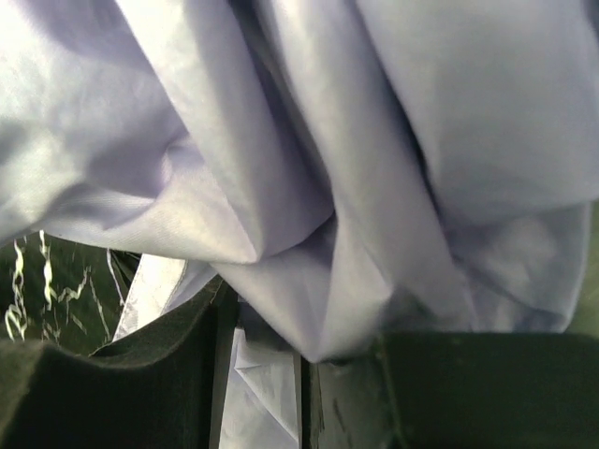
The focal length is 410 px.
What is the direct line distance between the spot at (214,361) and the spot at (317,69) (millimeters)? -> 73 mm
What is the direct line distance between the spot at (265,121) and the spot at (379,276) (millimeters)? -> 39 mm
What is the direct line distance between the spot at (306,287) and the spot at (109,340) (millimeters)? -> 182 mm
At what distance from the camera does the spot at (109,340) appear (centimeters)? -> 22.9 cm
